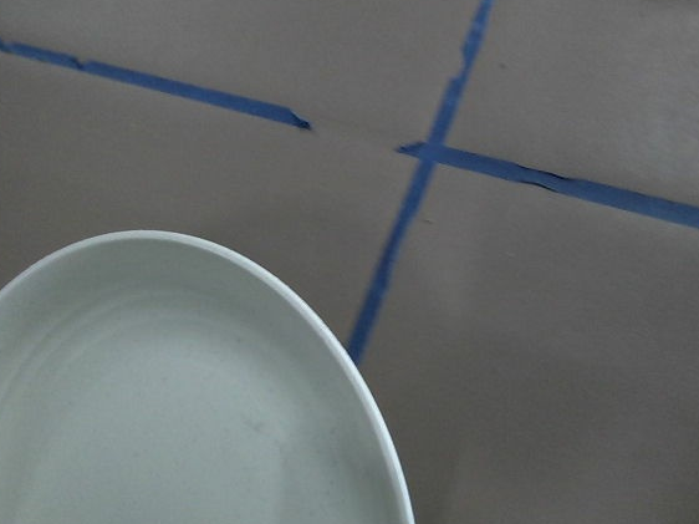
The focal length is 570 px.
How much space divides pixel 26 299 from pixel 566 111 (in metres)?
0.25

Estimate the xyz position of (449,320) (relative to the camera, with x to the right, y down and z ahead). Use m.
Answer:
(0.049, 0.028, 0.279)

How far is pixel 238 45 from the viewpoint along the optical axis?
14.25 inches

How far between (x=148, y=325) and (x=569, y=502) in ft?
0.61

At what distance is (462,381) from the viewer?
270mm

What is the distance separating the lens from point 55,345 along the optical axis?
216 millimetres

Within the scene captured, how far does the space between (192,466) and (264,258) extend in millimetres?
136

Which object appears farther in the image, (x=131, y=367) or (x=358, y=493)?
(x=131, y=367)

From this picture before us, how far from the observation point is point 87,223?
1.184 ft

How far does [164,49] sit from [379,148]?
17.2 cm

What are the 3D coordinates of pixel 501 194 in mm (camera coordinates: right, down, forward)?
(77, -34, 287)

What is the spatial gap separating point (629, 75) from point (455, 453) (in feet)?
0.67

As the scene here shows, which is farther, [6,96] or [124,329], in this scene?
[6,96]

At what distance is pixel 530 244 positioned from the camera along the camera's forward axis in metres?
0.28

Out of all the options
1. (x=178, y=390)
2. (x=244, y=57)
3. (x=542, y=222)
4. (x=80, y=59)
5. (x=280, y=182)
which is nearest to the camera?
(x=178, y=390)

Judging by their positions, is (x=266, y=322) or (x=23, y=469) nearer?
(x=266, y=322)

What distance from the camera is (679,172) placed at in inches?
10.42

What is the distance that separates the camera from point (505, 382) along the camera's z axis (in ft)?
0.86

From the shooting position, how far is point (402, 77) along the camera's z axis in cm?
32.1

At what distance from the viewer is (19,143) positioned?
0.40 meters

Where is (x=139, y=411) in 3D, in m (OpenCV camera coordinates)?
(-0.076, 0.054, 0.211)

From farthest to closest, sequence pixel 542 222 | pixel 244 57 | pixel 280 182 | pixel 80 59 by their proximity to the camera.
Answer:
pixel 80 59 → pixel 244 57 → pixel 280 182 → pixel 542 222

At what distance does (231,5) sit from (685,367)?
33.1 centimetres
